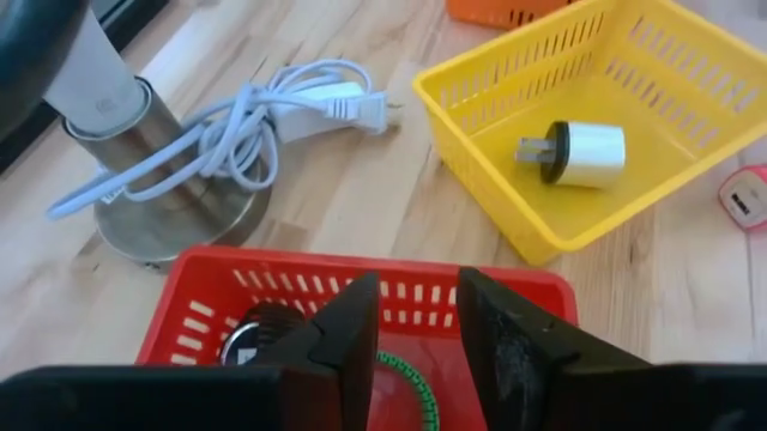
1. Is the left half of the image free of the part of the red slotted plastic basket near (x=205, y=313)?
no
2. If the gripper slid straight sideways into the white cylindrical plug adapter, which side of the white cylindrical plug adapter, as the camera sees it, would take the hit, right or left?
left
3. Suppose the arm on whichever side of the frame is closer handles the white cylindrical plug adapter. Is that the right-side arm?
yes
